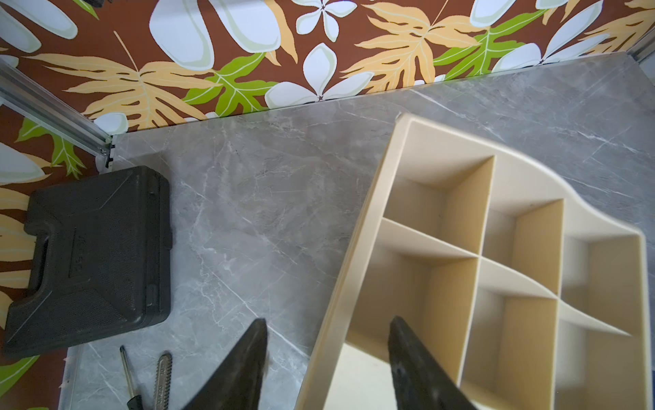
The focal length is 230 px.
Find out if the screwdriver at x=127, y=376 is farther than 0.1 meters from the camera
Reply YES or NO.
YES
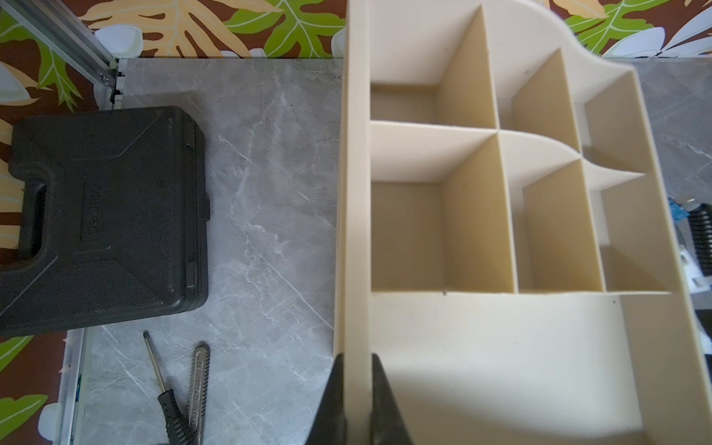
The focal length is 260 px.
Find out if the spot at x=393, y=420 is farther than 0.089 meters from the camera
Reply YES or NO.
NO
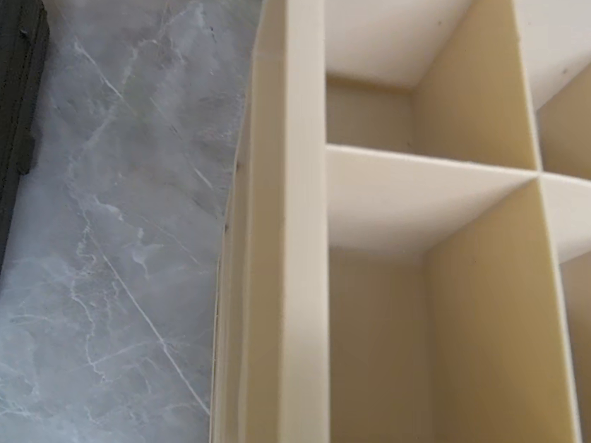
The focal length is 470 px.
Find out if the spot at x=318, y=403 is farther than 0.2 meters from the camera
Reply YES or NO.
NO
